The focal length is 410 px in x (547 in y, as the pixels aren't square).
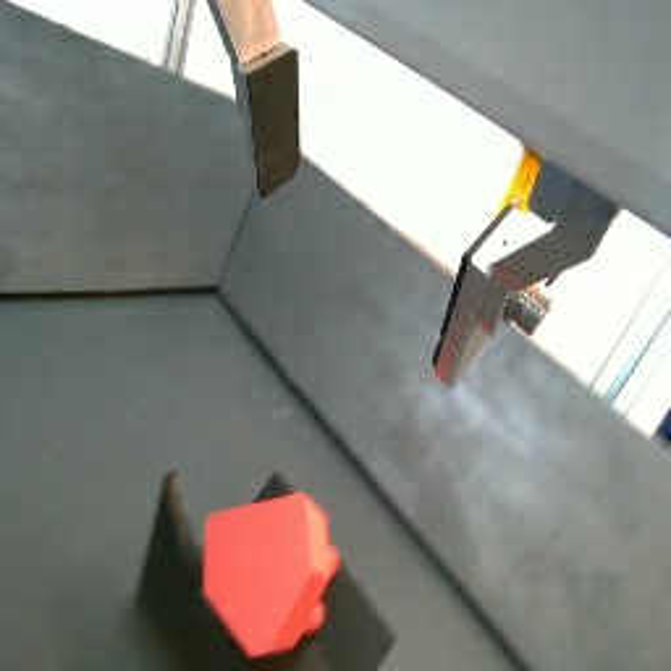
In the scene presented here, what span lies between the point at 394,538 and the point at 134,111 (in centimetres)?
44.2

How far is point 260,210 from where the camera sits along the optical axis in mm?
573

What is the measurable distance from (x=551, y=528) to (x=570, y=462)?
5.2 cm

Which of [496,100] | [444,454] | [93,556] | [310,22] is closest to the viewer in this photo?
[496,100]

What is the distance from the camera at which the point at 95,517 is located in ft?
0.869

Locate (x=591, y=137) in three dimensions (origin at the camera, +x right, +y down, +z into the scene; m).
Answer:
(0.038, -0.022, 0.059)

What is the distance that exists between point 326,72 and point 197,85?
0.750 feet

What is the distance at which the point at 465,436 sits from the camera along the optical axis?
1.331 ft

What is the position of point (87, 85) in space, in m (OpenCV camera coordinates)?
(-0.250, -0.198, 0.424)

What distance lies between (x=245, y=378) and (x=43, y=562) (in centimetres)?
23.0

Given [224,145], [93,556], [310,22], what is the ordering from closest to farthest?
[93,556]
[224,145]
[310,22]

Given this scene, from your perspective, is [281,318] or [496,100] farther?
[281,318]

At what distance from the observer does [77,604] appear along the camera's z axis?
0.227 m

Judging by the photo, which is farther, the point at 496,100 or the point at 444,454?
the point at 444,454

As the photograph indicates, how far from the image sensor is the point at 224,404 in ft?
1.304

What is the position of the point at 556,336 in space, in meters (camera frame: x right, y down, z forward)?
(0.285, -0.001, 0.507)

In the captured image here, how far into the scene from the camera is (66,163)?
0.403 m

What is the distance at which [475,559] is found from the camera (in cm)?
36.2

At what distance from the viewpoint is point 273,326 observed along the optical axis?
0.496 m

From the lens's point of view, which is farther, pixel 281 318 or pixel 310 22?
pixel 310 22

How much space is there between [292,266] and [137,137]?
20.8 cm

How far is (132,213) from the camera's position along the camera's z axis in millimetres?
450

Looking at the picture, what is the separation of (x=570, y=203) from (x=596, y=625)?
35.8 cm
